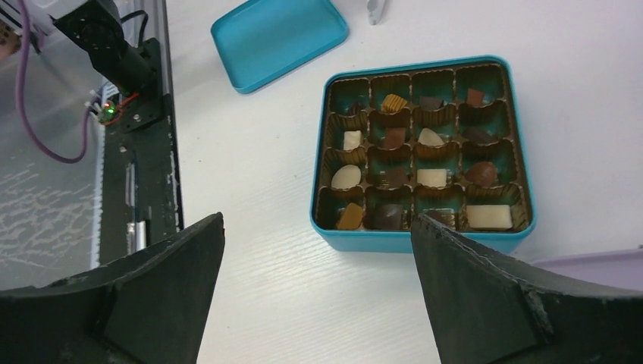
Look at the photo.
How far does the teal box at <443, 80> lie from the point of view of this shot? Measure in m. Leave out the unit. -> 0.335
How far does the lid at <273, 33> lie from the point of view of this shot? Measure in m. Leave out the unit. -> 0.506
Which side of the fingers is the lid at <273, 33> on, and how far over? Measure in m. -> 0.071 left
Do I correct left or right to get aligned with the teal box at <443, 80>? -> right
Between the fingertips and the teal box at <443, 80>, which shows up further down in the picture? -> the fingertips
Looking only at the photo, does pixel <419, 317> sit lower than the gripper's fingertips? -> yes
